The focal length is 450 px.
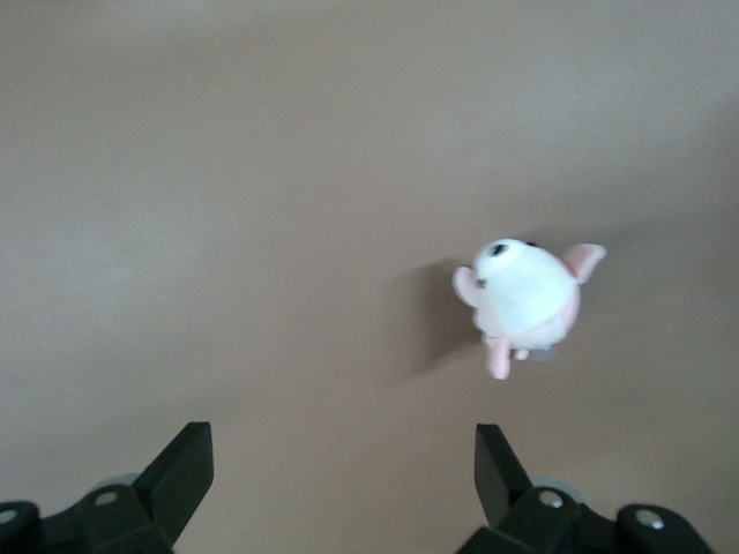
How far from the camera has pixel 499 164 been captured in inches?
22.05

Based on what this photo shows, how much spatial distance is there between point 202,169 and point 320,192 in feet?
0.475

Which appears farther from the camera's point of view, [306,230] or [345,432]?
[345,432]

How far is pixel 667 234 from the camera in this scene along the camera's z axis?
0.583m

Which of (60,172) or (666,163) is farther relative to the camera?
(666,163)

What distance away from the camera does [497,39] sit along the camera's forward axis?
540mm

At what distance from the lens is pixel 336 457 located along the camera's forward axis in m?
0.600

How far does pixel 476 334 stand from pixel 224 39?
475 mm

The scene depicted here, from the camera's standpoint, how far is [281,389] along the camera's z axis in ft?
1.915

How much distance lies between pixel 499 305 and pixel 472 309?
0.149 meters

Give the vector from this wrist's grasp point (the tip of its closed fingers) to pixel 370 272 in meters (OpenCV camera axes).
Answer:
(0.007, -0.074, 0.405)

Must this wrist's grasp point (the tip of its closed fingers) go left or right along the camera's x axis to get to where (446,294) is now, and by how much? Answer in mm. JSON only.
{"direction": "right", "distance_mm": 106}

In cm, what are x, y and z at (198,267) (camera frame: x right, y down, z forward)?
(-21.7, -1.8, 55.6)

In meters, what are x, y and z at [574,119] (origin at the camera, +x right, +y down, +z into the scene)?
(0.253, -0.204, 0.557)

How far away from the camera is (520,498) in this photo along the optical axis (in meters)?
0.111

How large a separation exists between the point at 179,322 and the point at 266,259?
137 mm

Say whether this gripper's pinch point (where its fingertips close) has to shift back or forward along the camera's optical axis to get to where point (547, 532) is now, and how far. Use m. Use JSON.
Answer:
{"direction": "back", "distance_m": 0.072}

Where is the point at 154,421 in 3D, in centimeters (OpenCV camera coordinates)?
(-28.5, 18.3, 58.0)

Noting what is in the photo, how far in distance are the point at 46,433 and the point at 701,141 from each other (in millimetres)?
925

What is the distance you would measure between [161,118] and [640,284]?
2.108 ft

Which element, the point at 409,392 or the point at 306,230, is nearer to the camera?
the point at 306,230

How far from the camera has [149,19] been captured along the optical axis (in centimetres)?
51.5

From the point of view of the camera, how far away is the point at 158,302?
0.560m

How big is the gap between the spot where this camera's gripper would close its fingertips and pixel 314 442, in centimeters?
46.2

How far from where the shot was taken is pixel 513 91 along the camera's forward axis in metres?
0.549
